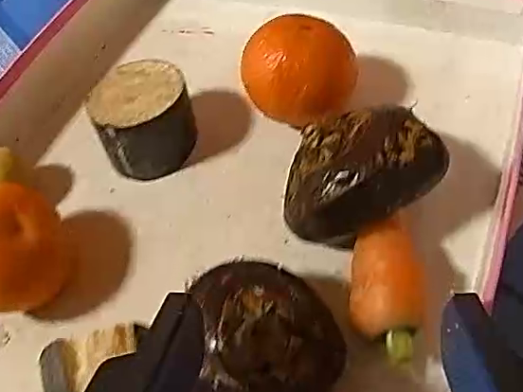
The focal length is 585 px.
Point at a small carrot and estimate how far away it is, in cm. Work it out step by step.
Position in the image: (387, 281)
Edges: (351, 286), (425, 292)
Size in the image = sqrt((425 - 351)**2 + (292 - 286)**2) = 74 px
True size ~ 1.9 cm
Distance from the camera = focal length * true size / size in the image = 585 * 1.9 / 74 = 15.0 cm
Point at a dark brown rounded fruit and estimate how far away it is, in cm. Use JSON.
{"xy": [273, 338], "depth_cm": 13.5}
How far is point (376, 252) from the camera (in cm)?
15.3
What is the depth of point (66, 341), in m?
0.129
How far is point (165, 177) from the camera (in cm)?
20.0
